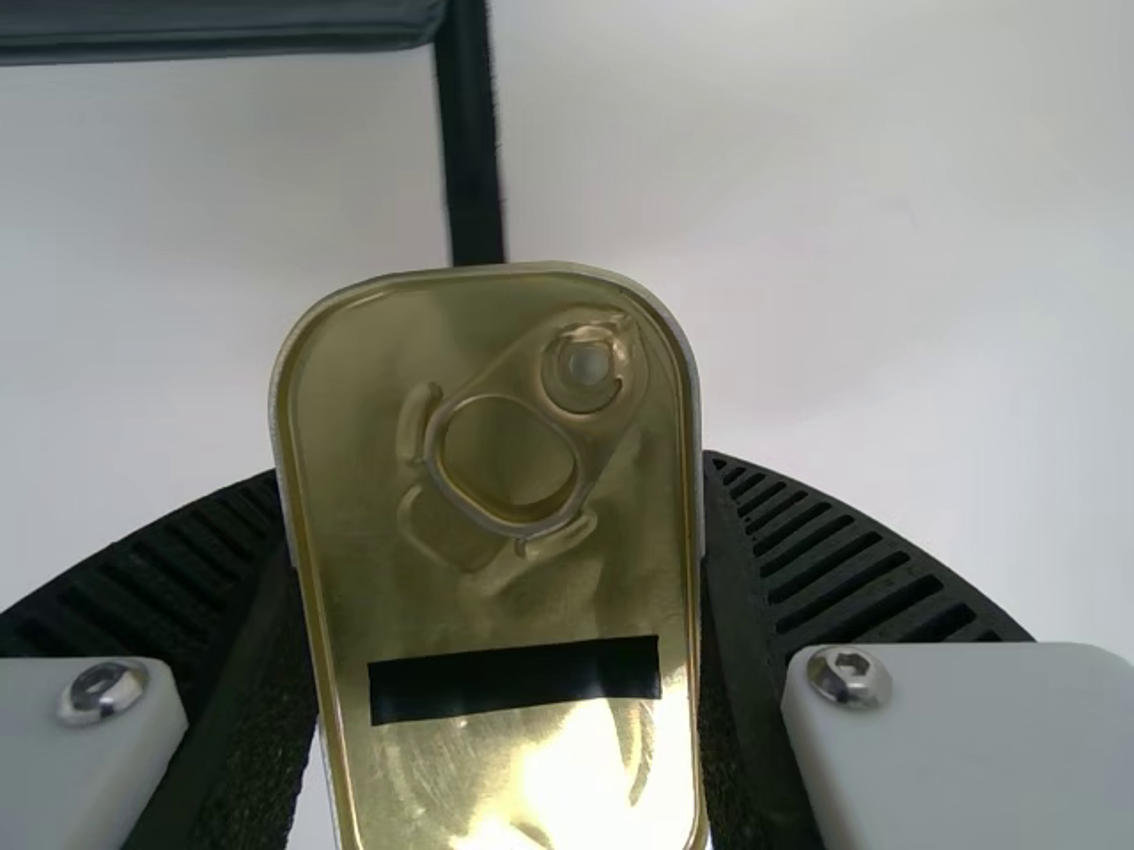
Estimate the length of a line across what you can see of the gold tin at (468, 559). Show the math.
True size ≈ 5.3 cm
Edges: (295, 562), (701, 555)
Apparent size = √((701 − 295)² + (562 − 555)²) = 406 px
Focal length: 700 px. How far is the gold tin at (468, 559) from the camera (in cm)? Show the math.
Depth = focal length × true size ÷ apparent size = 700 × 5.3 ÷ 406 = 9.1 cm
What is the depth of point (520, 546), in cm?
9.2
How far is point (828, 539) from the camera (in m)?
0.090
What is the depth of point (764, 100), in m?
0.233
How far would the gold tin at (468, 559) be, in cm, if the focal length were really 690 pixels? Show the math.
Depth = focal length × true size ÷ apparent size = 690 × 5.3 ÷ 406 = 9.0 cm
